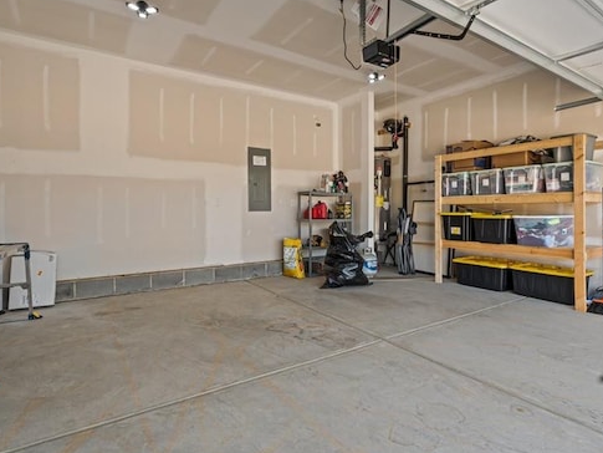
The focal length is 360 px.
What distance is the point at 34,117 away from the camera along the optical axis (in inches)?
166

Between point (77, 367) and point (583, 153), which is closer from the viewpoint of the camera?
point (77, 367)

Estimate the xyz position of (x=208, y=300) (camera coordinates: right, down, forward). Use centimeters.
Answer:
(-107, 86, 427)

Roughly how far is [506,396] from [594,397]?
490 millimetres

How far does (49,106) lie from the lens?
429cm

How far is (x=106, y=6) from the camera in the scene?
3.39m

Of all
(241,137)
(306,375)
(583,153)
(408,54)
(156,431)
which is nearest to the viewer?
(156,431)

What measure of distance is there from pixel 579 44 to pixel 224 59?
150 inches

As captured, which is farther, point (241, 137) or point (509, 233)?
point (241, 137)

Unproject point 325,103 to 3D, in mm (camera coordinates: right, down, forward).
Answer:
(434, -2182, 6239)

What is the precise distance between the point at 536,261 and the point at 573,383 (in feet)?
9.06

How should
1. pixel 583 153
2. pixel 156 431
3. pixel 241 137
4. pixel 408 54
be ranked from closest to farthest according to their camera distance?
1. pixel 156 431
2. pixel 583 153
3. pixel 408 54
4. pixel 241 137

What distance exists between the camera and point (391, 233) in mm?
6312

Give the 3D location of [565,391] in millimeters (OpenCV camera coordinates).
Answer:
(1538, 958, 2014)

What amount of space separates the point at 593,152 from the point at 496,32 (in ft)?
7.42

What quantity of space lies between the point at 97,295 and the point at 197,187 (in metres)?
1.84

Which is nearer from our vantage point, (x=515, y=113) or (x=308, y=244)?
(x=515, y=113)

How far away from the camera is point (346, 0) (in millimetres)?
3110

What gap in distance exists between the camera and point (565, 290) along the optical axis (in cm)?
375

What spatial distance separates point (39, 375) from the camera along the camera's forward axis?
2443 millimetres

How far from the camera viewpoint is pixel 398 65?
4.57m

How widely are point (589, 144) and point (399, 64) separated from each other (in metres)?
2.39

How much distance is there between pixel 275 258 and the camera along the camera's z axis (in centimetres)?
588
